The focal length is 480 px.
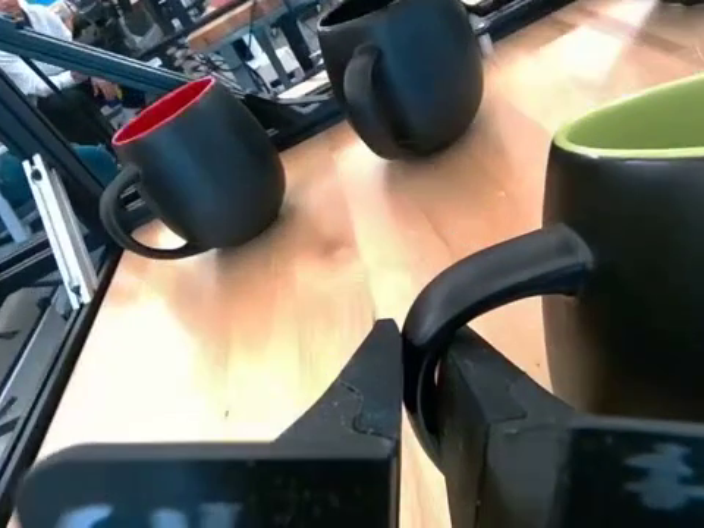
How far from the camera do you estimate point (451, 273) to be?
9.5cm

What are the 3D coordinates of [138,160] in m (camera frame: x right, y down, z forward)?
(-0.139, -0.068, 0.313)

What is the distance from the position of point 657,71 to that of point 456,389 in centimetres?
31.8

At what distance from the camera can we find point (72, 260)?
1.399ft

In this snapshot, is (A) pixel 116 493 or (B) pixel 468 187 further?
(B) pixel 468 187

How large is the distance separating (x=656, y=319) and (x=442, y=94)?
0.837 feet

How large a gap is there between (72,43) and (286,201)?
229 millimetres

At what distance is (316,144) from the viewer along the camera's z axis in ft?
1.506

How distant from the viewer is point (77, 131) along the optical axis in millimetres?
468

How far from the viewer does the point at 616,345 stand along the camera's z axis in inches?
3.51

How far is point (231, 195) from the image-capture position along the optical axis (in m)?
0.333

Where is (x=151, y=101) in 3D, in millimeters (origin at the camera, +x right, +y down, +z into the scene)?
(-180, -146, 431)

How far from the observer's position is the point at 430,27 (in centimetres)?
28.7

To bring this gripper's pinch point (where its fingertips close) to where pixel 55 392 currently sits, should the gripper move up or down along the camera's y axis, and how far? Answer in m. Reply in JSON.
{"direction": "down", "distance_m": 0.073}

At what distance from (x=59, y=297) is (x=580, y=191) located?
0.487 m

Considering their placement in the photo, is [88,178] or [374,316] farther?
[88,178]

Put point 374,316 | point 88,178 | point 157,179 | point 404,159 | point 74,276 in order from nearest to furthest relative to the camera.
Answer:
point 374,316, point 157,179, point 404,159, point 74,276, point 88,178

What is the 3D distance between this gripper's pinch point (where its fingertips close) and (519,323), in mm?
117

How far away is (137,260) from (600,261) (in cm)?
44.1

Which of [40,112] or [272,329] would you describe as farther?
[40,112]

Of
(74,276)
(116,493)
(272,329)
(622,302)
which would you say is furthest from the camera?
(74,276)

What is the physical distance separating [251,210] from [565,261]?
28.2cm

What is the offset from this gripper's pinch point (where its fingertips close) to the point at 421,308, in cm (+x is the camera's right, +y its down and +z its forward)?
(0.1, -1.0, -1.4)

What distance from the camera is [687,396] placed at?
8.3 cm

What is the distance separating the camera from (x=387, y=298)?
0.843ft

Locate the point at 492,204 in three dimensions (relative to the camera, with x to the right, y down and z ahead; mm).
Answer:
(82, -35, 276)

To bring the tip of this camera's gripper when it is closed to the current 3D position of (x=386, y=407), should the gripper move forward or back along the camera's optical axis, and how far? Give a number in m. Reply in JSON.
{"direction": "back", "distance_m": 0.042}
